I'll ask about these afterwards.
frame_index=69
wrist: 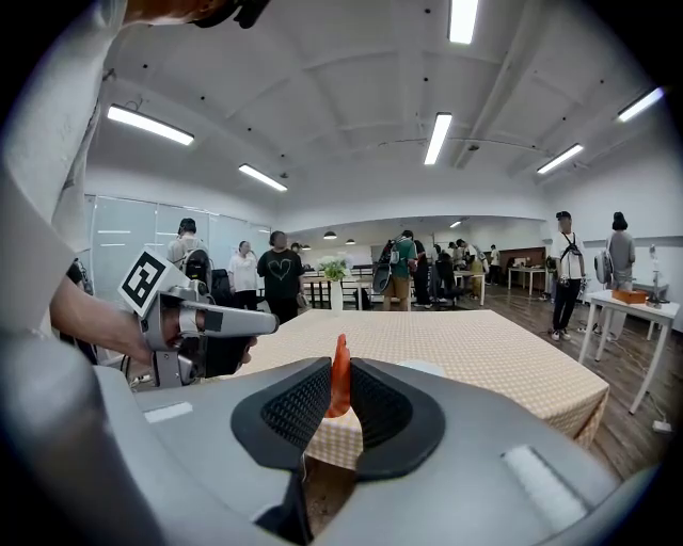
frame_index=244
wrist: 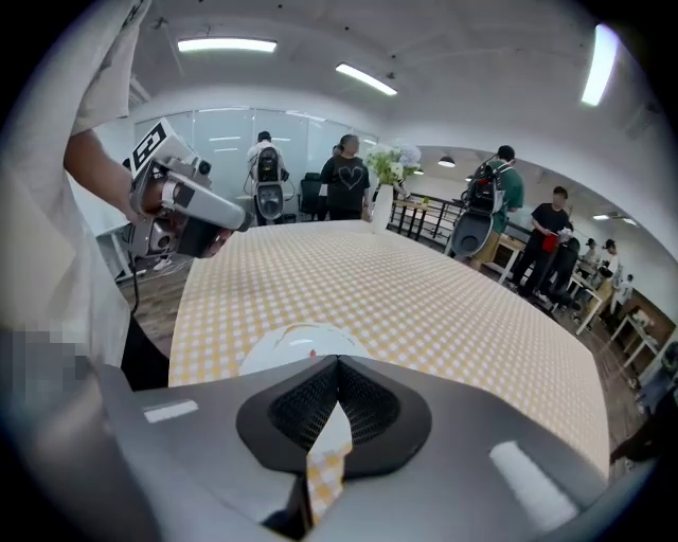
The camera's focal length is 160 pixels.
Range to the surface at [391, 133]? 10.8 feet
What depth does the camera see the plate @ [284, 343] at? 0.6 feet
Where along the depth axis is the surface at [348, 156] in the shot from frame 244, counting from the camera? 5.0 feet
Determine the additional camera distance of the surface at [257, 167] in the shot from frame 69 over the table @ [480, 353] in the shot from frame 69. 9.2 feet
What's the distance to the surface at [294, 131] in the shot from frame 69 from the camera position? 8.1 feet
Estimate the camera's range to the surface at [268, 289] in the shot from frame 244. 0.9 feet
